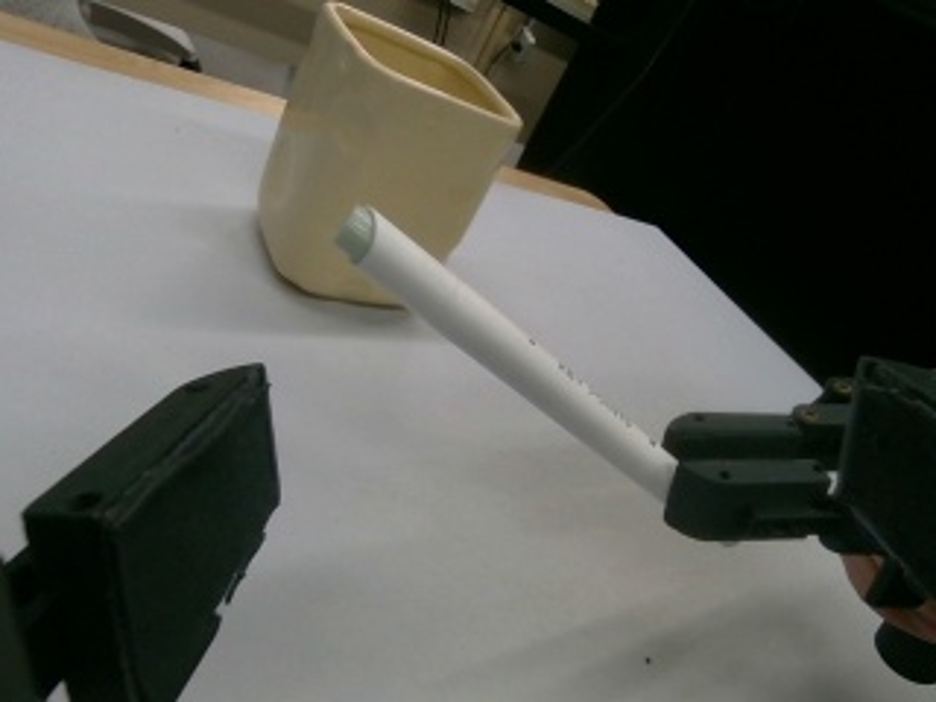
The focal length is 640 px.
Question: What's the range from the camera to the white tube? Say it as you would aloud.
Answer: thirteen centimetres

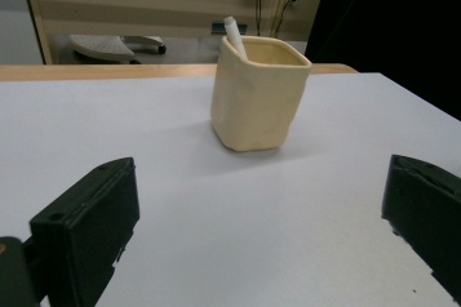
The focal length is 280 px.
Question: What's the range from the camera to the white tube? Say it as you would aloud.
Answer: twenty-nine centimetres

